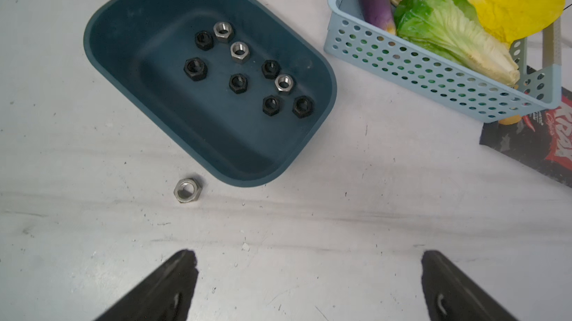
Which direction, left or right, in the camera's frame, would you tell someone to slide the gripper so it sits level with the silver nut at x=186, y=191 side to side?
Left
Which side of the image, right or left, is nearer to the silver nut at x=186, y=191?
Left
